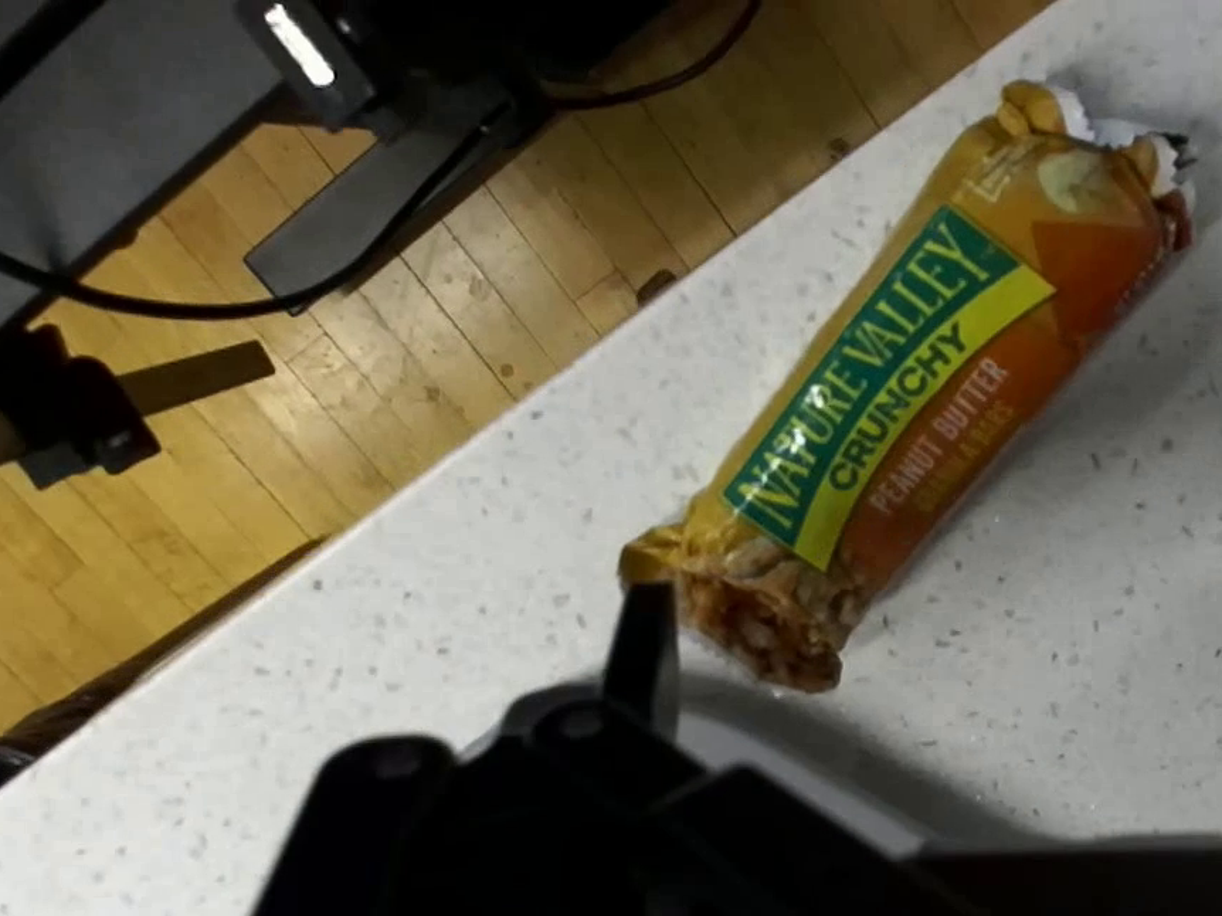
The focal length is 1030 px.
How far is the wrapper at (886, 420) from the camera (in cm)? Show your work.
True span ≈ 12.0 cm
Opposite edges: (712, 638), (1124, 124)
Apparent span = √((1124 - 712)² + (638 - 124)²) = 659 px
Distance = focal length × true span / apparent span = 1030 × 12.0 / 659 = 18.8 cm
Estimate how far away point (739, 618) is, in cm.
20.8
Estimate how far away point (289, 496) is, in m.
1.160
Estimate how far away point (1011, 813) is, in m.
0.243
